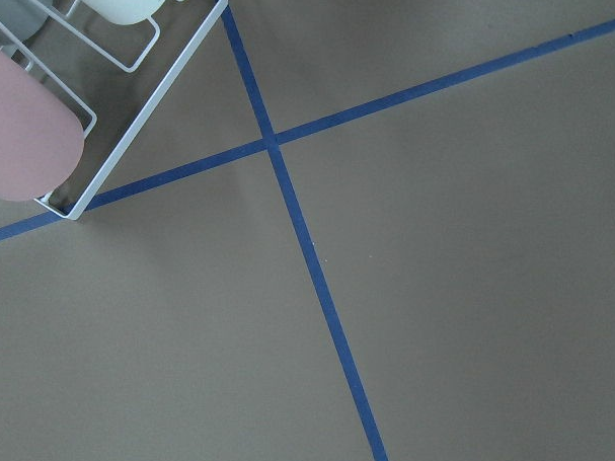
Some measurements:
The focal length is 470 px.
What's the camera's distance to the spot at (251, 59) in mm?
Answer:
approx. 394mm
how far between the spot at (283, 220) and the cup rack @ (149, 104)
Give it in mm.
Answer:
approx. 143mm
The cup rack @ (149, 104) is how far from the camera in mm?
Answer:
approx. 381mm
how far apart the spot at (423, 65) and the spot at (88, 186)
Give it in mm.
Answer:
approx. 289mm
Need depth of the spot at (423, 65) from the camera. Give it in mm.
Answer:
approx. 393mm
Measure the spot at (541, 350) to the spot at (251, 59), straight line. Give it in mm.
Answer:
approx. 331mm
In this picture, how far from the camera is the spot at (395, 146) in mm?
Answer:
approx. 386mm
